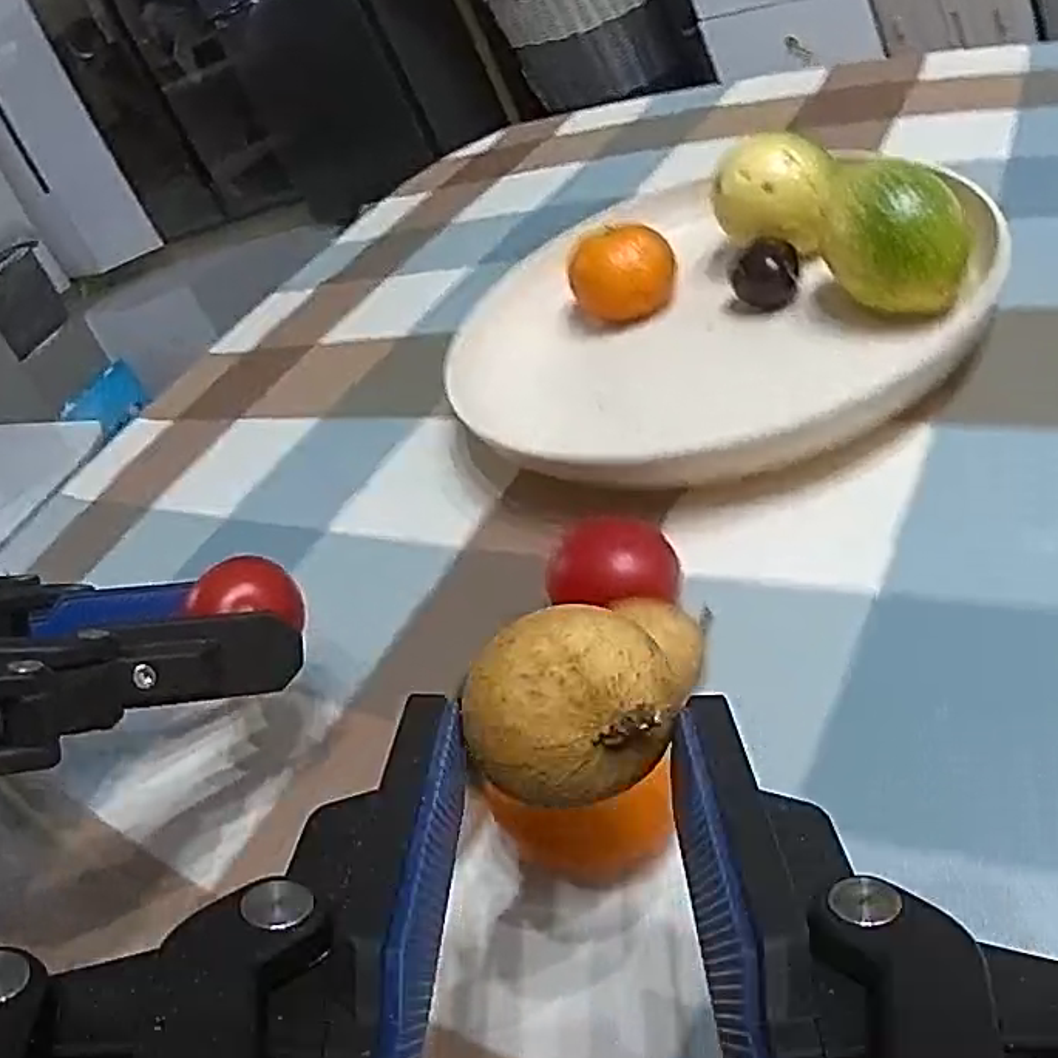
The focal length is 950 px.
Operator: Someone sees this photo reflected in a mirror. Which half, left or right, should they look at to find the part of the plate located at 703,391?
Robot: left
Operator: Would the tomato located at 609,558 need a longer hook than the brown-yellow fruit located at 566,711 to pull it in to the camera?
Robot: yes
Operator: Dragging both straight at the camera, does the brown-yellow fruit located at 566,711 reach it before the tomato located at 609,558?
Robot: yes
